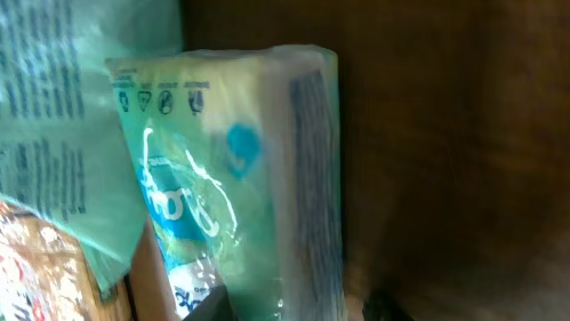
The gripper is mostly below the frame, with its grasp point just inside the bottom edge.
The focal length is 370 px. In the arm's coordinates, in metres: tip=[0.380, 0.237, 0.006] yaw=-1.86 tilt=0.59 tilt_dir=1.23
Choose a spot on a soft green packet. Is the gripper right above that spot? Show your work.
Soft green packet: pixel (230, 112)
Going straight down, the gripper lands at: (296, 306)
Error right in the image ≈ -0.005 m
Error up in the image ≈ 0.053 m
Image right, in the arm's axes = (cos(yaw), sin(yaw)) = (cos(-1.86), sin(-1.86)) = (-0.285, -0.958)
Image up, in the arm's axes = (-sin(yaw), cos(yaw)) = (0.958, -0.285)
Move = error right * image right + error up * image up = -0.005 * (-0.285, -0.958) + 0.053 * (0.958, -0.285) = (0.052, -0.010) m
Target = tip + move = (0.380, 0.237) + (0.052, -0.010) = (0.432, 0.227) m
Length of the move = sqrt(0.052^2 + (-0.010)^2) = 0.053 m
Lined up (within 0.02 m)? 0.053 >= 0.02, so no
